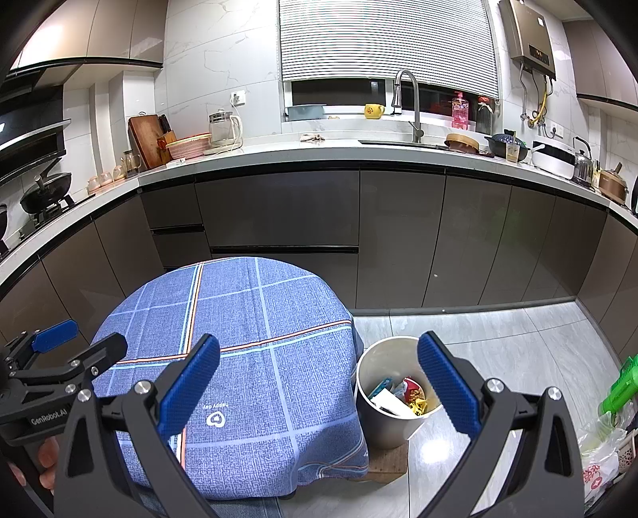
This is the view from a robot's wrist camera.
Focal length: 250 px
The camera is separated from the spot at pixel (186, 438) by 225mm.
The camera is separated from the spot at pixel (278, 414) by 267mm.
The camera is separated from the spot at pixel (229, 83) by 1105mm.
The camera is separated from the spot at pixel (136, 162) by 1055mm.
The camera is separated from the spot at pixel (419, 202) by 863mm.
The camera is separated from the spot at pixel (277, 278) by 530mm.
